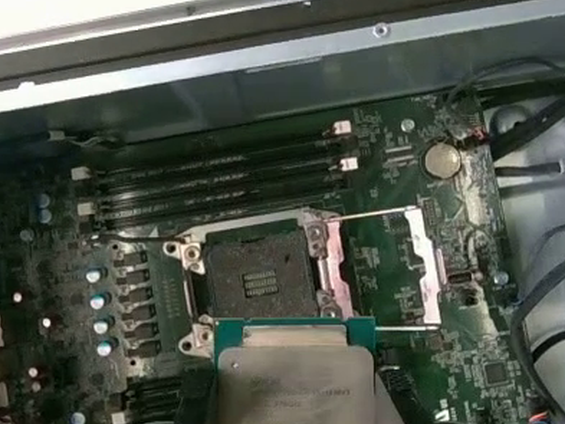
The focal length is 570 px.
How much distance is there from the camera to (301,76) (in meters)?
0.25

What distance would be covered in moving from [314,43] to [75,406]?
25.1 cm

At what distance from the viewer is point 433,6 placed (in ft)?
0.59

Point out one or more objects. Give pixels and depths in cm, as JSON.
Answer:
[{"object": "cover", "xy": [427, 266], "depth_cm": 32.7}]

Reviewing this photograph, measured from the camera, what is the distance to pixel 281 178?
0.33 meters

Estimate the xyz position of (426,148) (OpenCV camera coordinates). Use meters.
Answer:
(0.082, -0.036, 0.328)

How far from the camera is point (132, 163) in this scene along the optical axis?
0.33m

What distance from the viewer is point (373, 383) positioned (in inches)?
6.29

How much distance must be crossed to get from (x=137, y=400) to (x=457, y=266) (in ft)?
0.64

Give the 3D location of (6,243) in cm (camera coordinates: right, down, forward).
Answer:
(-15.9, 1.8, 32.4)

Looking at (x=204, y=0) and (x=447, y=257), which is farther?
(x=204, y=0)

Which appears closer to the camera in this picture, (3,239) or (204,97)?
(204,97)

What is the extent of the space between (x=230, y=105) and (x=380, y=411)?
0.17m

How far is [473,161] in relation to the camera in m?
0.33

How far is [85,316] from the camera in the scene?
1.064ft

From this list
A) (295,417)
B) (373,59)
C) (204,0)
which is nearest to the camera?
(295,417)

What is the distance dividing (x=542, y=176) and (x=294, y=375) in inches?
9.79

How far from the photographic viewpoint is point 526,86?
342 millimetres
